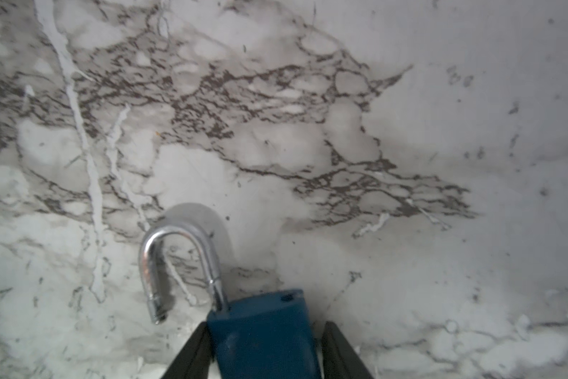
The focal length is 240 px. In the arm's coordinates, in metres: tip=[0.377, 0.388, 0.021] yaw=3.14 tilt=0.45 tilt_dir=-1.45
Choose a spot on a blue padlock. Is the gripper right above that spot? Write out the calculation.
Blue padlock: pixel (267, 360)
Where the gripper would land: (268, 337)
Offset right in the picture ~ 0.000 m
Offset up in the picture ~ -0.002 m
Picture right, in the arm's axes = (cos(yaw), sin(yaw)) = (cos(3.14), sin(3.14)) = (-1.000, 0.002)
Picture up, in the arm's axes = (-sin(yaw), cos(yaw)) = (-0.002, -1.000)
Move = offset right * picture right + offset up * picture up = 0.000 * (-1.000, 0.002) + (-0.002) * (-0.002, -1.000) = (0.000, 0.002) m
Target = tip + move = (0.377, 0.388) + (0.000, 0.002) = (0.377, 0.390) m
Length of the move = sqrt(0.000**2 + 0.002**2) = 0.002 m
Lined up (within 0.02 m)? 0.002 < 0.02, so yes
